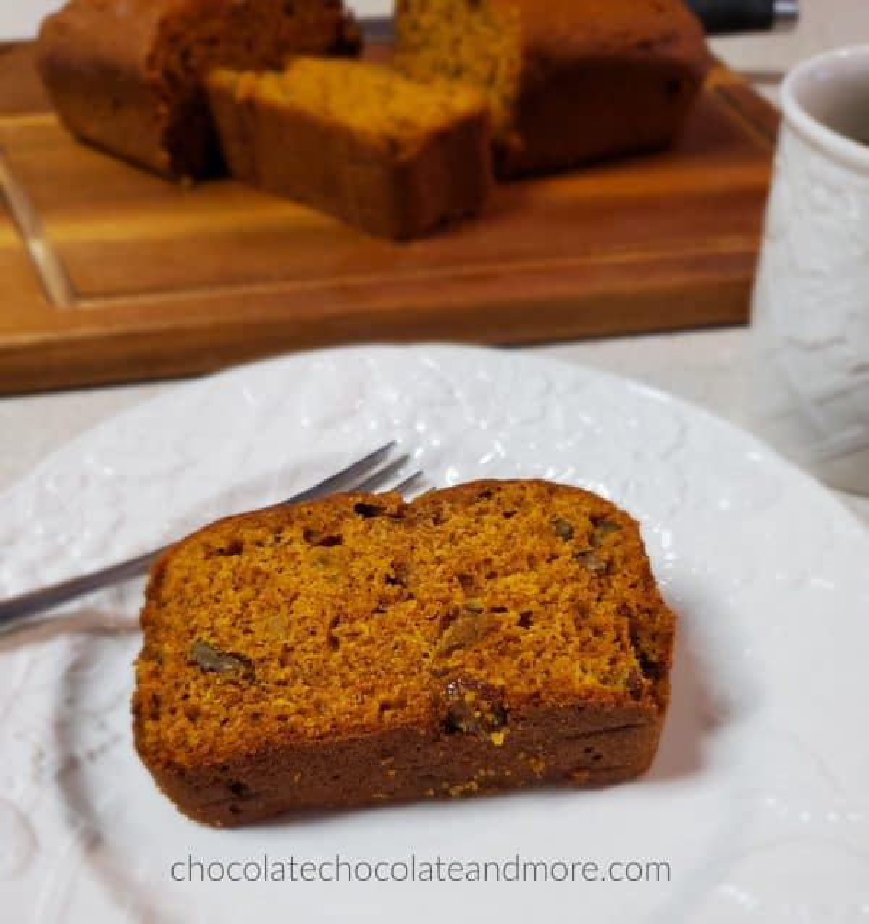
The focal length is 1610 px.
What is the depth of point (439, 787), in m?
0.313
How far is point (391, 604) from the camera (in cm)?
32.2
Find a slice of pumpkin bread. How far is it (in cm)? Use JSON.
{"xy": [403, 651], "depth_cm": 31.4}
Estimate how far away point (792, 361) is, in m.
0.389
